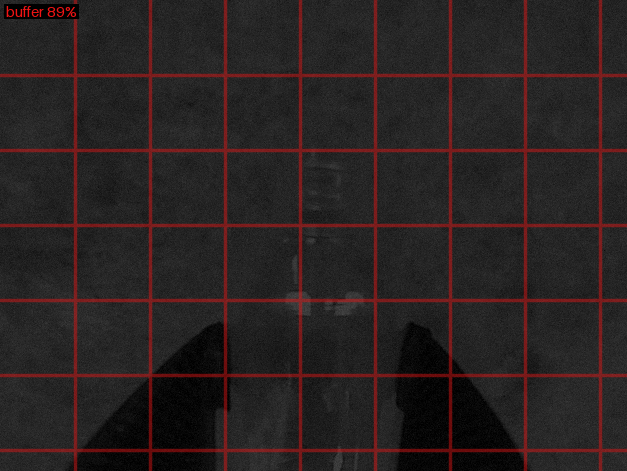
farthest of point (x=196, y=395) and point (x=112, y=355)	point (x=112, y=355)
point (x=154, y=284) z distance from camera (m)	0.121
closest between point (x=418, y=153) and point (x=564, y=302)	point (x=418, y=153)
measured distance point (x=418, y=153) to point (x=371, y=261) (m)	0.027
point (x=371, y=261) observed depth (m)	0.118
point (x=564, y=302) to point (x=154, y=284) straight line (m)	0.096
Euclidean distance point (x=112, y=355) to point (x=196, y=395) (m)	0.042
